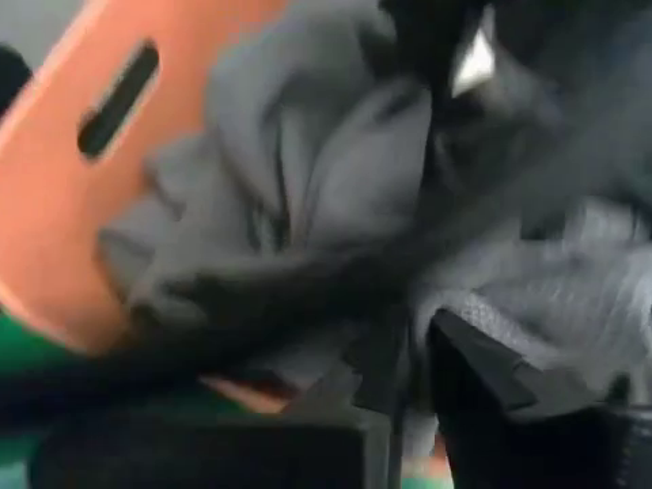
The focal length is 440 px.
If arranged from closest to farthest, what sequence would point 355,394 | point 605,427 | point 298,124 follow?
1. point 605,427
2. point 355,394
3. point 298,124

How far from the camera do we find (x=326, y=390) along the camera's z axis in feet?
0.209

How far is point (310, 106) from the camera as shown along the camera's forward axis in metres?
0.144

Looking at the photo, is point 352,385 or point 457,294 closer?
point 352,385

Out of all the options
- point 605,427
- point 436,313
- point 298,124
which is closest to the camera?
point 605,427

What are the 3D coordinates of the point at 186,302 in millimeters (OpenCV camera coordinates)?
(-43, 18, 145)

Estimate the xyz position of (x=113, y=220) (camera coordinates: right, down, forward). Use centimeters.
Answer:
(-7.7, -0.9, 17.0)

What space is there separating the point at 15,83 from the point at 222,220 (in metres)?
0.646

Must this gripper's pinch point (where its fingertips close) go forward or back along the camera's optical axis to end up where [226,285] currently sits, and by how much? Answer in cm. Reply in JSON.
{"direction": "forward", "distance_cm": 3.2}

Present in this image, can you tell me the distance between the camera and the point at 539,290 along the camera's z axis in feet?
0.349

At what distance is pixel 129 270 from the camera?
6.27 inches

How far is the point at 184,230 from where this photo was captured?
157mm

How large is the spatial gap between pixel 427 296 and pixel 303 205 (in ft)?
0.153

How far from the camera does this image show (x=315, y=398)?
0.062 meters

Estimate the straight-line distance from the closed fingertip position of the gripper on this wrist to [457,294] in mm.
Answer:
12

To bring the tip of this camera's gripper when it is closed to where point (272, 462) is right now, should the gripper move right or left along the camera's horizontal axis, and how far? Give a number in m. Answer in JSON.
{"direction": "left", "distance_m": 0.028}

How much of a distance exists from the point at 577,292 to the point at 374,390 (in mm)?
70

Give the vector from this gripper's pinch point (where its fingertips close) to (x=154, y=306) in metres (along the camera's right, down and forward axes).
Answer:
(-0.078, 0.001, 0.041)

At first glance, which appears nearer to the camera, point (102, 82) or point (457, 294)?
point (457, 294)

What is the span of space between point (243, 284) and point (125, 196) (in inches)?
2.74

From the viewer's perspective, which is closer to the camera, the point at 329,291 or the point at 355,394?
the point at 355,394

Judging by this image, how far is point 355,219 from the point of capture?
0.410ft

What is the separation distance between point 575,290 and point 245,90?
0.115m

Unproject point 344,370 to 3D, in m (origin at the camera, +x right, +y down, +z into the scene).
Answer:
(0.003, 0.020, 0.070)

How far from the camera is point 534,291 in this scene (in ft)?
0.351

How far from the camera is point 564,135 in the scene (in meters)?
0.091
